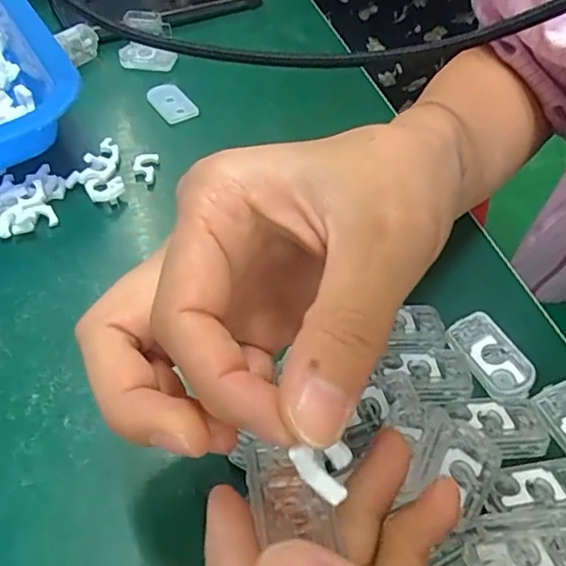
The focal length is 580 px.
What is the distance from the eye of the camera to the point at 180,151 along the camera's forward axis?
1.077 feet

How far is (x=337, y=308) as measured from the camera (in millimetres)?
131

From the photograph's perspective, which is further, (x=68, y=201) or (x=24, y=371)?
(x=68, y=201)

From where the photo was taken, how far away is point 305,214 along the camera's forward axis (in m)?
0.148

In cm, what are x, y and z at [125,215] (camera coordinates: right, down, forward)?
(-8.0, -3.4, 28.9)

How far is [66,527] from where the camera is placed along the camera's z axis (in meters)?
0.195

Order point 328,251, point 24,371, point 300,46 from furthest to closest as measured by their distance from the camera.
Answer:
point 300,46, point 24,371, point 328,251

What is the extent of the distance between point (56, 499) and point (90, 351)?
0.084m

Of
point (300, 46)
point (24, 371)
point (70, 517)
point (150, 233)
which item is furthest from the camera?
point (300, 46)

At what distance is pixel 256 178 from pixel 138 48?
270mm

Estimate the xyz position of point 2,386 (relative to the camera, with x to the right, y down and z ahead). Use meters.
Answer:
(-0.111, 0.041, 0.226)

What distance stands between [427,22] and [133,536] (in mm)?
589

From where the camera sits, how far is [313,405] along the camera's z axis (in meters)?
0.124

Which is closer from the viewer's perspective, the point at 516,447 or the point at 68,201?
the point at 516,447

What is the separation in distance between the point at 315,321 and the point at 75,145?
0.231 meters

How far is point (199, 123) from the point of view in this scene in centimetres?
33.9

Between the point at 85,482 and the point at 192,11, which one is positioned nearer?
the point at 85,482

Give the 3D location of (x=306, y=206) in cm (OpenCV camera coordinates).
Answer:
(0.6, -2.0, 14.7)

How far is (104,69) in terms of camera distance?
368mm

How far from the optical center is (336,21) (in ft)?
2.020

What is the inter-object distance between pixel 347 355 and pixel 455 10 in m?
0.592

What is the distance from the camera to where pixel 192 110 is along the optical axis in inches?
13.32

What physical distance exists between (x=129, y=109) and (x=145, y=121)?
0.048 feet
